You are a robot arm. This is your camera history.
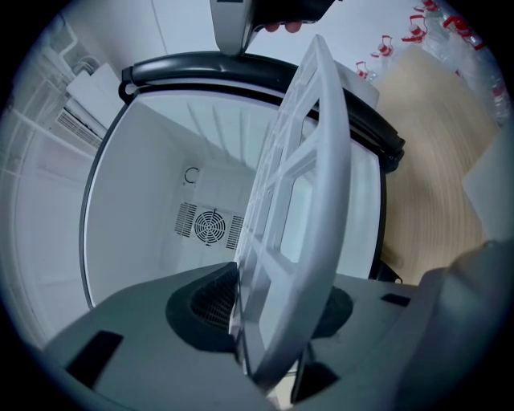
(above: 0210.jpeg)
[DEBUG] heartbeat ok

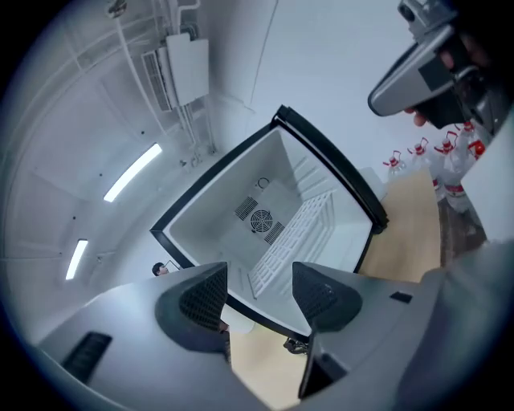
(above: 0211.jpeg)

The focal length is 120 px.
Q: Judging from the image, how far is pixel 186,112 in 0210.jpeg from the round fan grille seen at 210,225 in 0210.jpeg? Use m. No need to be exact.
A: Roughly 0.25 metres in a straight line.
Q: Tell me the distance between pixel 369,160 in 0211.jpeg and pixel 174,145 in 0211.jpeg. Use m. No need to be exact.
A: Straight line: 3.25 metres.
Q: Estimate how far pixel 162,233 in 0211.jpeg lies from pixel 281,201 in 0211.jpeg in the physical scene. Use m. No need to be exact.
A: Close to 0.40 metres.
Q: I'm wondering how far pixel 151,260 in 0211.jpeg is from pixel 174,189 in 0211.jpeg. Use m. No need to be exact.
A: About 1.83 metres, straight-line.
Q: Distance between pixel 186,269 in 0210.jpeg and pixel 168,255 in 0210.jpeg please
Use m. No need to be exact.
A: It comes to 0.06 metres.
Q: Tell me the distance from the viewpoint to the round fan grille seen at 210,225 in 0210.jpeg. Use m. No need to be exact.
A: 0.29 metres or so.
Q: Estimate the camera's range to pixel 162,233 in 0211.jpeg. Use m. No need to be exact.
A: The depth is 0.20 metres.
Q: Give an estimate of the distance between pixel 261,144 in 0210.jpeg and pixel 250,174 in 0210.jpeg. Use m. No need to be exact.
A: Roughly 0.13 metres.
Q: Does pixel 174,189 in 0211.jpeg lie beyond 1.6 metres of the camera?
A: Yes
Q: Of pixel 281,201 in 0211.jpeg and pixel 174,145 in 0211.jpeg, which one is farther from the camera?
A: It would be pixel 174,145 in 0211.jpeg.
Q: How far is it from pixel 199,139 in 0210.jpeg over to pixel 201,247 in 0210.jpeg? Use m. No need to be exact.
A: I get 0.26 metres.
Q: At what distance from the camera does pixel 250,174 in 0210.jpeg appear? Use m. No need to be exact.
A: 0.32 metres, roughly.
